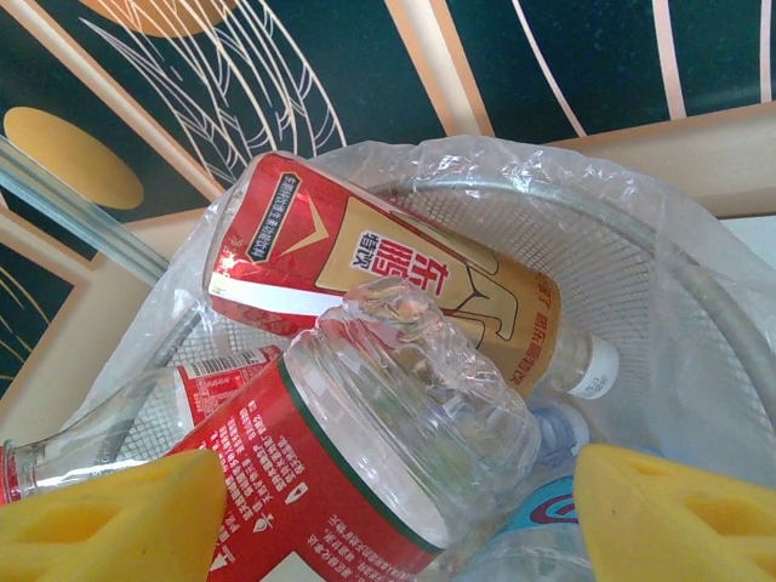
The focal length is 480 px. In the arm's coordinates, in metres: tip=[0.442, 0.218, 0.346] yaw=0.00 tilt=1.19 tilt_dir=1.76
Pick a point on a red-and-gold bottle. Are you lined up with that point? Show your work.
Red-and-gold bottle: at (327, 243)
Where the gripper would land if it went straight down: (422, 489)
Gap right in the picture: about -0.034 m
Gap up in the picture: about 0.093 m
Picture right, in the arm's axes = (cos(yaw), sin(yaw)) = (cos(0.00), sin(0.00)) = (1.000, 0.000)
Picture up, in the arm's axes = (-sin(yaw), cos(yaw)) = (0.000, 1.000)
Move = gap right * picture right + gap up * picture up = -0.034 * (1.000, 0.000) + 0.093 * (0.000, 1.000) = (-0.034, 0.093) m
Target = tip + move = (0.442, 0.218) + (-0.034, 0.093) = (0.408, 0.311) m
Length of the move = sqrt((-0.034)^2 + 0.093^2) = 0.099 m
Lined up (within 0.02 m)? 0.099 >= 0.02, so no
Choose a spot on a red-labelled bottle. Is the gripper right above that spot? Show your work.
Red-labelled bottle: at (363, 449)
Where the gripper would land if it went straight down: (422, 489)
Gap right in the picture: about -0.010 m
Gap up in the picture: about 0.007 m
Picture right, in the arm's axes = (cos(yaw), sin(yaw)) = (cos(0.00), sin(0.00)) = (1.000, 0.000)
Picture up, in the arm's axes = (-sin(yaw), cos(yaw)) = (0.000, 1.000)
Move = gap right * picture right + gap up * picture up = -0.010 * (1.000, 0.000) + 0.007 * (0.000, 1.000) = (-0.010, 0.007) m
Target = tip + move = (0.442, 0.218) + (-0.010, 0.007) = (0.432, 0.225) m
Length of the move = sqrt((-0.010)^2 + 0.007^2) = 0.012 m
Lined up (within 0.02 m)? 0.012 < 0.02, so yes
